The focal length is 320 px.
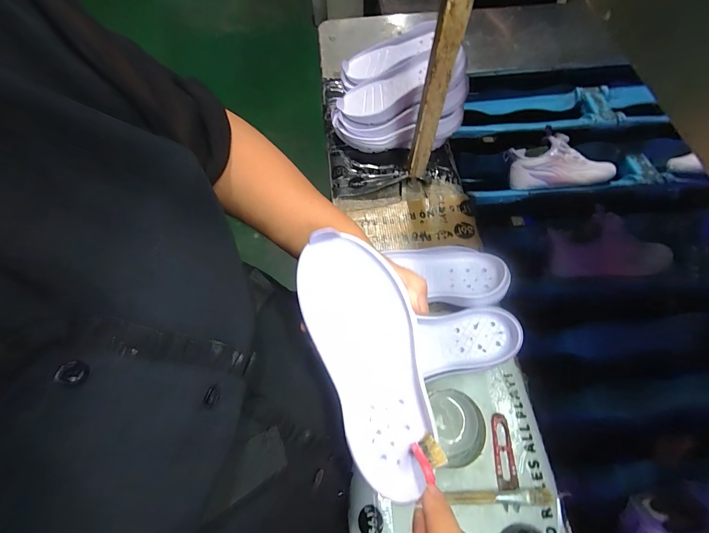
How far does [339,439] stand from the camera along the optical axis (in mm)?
310

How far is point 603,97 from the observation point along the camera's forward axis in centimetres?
74.9

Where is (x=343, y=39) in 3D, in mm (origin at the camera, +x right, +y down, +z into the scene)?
(-28, -559, 783)

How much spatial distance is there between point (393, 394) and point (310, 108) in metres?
1.945

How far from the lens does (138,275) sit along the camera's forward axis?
0.178 m

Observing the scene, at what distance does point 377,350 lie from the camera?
0.273 meters

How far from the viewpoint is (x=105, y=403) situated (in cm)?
16.2

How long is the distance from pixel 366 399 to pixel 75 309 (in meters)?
0.208

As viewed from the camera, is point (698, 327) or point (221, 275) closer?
point (221, 275)

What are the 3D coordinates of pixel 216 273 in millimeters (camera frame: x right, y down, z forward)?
(-94, 5, 217)

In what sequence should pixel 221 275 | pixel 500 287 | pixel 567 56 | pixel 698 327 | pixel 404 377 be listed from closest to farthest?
pixel 221 275, pixel 404 377, pixel 500 287, pixel 698 327, pixel 567 56

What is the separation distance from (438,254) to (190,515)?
0.397 metres

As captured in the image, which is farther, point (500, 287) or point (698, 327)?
point (698, 327)

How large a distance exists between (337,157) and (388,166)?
99 mm

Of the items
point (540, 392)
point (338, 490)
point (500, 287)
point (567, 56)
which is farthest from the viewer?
point (567, 56)

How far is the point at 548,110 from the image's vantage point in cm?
77.0

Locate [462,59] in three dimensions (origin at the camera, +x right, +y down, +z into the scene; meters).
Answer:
(0.160, -0.307, 0.472)

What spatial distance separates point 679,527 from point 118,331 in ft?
2.026

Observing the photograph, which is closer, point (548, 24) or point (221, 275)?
point (221, 275)

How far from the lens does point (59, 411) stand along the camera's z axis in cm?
15.2

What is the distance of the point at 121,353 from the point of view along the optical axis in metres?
0.166

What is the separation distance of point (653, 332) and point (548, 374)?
0.666 feet

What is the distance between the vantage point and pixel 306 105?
1.918 metres
